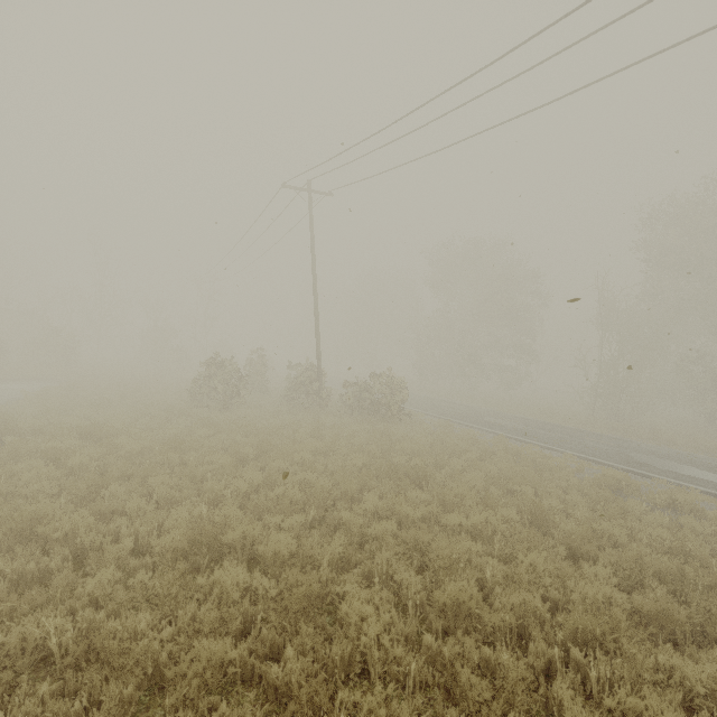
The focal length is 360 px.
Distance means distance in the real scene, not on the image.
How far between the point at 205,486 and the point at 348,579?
4276mm

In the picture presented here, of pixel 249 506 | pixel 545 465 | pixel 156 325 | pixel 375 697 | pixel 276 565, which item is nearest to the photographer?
pixel 375 697

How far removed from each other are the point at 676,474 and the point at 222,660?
15.9 m

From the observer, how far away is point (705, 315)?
24375mm

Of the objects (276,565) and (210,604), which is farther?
(276,565)

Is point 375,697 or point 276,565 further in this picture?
point 276,565

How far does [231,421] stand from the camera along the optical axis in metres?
14.6

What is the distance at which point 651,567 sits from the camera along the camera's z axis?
21.5 feet

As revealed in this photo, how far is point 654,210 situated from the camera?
2648 cm

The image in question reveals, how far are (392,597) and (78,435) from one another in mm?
11125

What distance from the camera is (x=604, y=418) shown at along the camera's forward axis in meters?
26.5

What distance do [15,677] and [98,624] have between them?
747 mm

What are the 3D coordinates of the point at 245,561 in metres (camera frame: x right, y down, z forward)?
(-1.91, 3.44, 6.07)

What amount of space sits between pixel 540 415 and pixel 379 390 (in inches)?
570

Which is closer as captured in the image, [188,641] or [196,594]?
[188,641]

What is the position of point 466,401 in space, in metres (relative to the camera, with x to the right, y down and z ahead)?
(9.62, 3.84, 31.91)

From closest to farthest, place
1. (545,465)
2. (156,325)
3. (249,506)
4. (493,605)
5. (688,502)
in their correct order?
(493,605) < (249,506) < (688,502) < (545,465) < (156,325)

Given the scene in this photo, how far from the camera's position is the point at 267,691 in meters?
3.84

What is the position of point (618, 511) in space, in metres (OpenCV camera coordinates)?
(6.07, 3.56, 8.35)

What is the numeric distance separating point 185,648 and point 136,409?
565 inches

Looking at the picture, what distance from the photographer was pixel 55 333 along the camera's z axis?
28.4 meters
